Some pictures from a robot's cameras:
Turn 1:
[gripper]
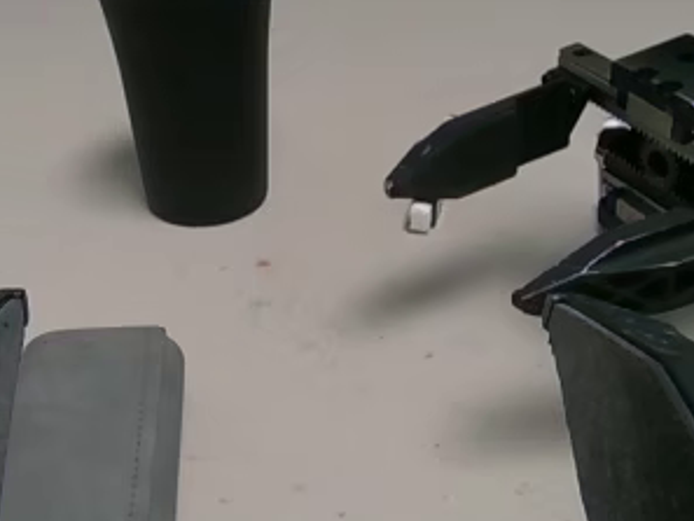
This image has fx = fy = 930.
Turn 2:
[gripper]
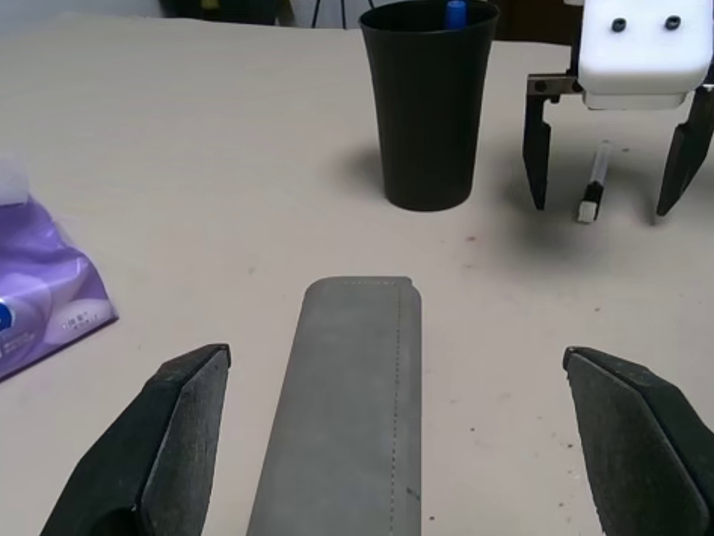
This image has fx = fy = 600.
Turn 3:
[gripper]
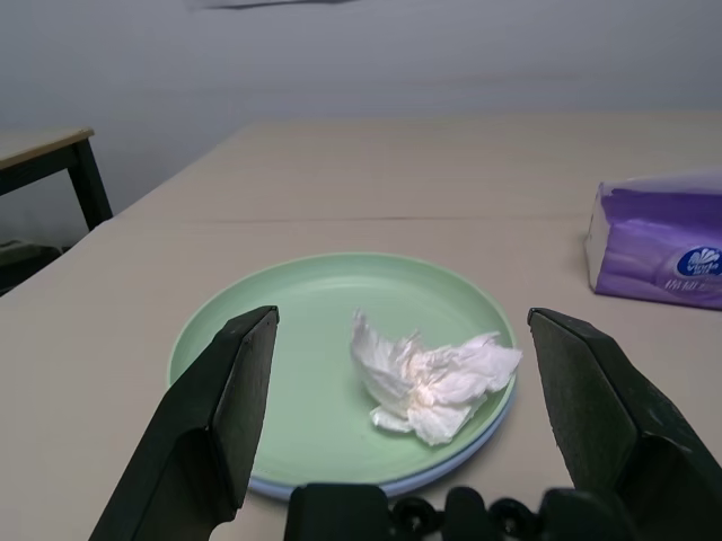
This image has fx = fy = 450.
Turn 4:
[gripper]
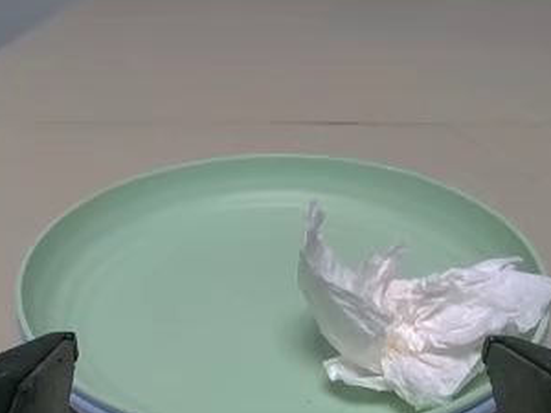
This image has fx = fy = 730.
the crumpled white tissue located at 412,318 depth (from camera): 222 mm
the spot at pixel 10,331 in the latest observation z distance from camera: 276 mm
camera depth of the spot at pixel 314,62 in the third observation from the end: 683 mm
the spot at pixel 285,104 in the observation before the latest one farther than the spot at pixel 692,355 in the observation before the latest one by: 1057 mm
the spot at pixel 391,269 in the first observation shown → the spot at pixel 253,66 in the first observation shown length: 105 mm
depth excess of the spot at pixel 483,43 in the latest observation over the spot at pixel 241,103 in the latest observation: 149 mm
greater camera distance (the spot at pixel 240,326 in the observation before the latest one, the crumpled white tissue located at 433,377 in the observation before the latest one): The crumpled white tissue located at 433,377 in the observation before the latest one
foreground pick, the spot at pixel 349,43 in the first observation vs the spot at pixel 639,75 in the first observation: The spot at pixel 639,75 in the first observation
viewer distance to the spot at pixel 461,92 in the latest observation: 551 mm
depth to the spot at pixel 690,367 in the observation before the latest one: 253 mm
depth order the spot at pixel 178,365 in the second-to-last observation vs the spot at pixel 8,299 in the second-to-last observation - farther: The spot at pixel 8,299 in the second-to-last observation
